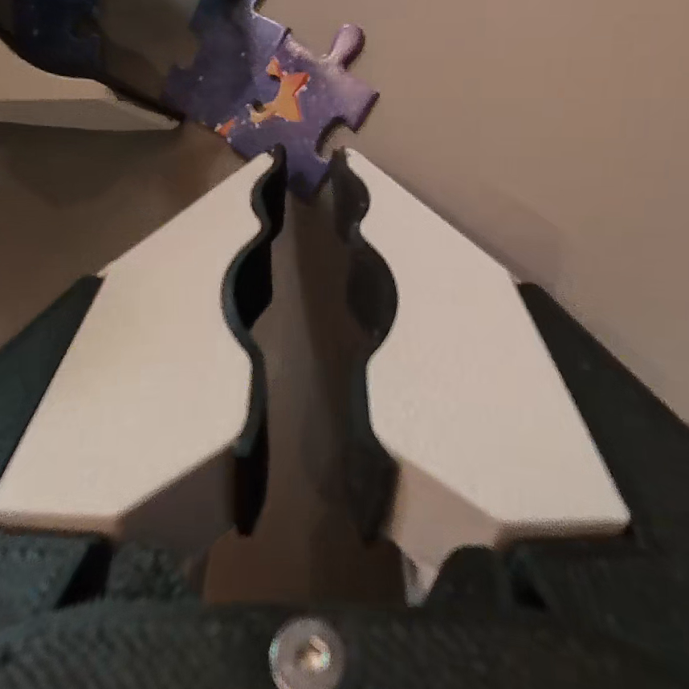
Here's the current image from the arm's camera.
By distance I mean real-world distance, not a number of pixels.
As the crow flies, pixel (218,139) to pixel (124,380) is 99 mm.
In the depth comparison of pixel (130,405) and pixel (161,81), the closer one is pixel (130,405).
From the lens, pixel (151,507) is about 69 mm away.
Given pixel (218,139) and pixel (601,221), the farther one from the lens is pixel (218,139).
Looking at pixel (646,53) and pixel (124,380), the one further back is pixel (646,53).
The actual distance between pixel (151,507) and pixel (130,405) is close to 13 mm.
